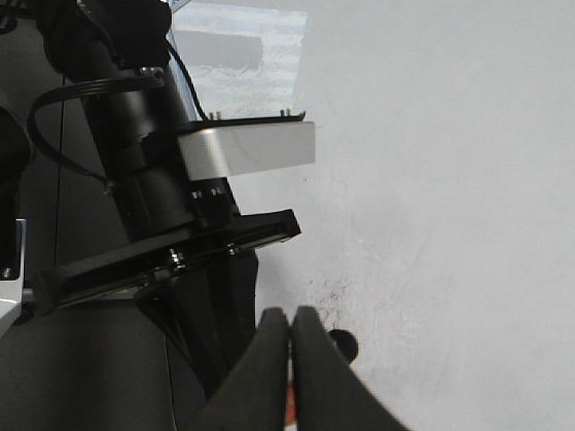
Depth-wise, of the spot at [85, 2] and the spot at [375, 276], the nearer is the spot at [85, 2].
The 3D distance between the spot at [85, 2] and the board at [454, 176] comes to 28.1 cm.
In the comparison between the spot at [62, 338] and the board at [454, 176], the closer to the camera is the board at [454, 176].
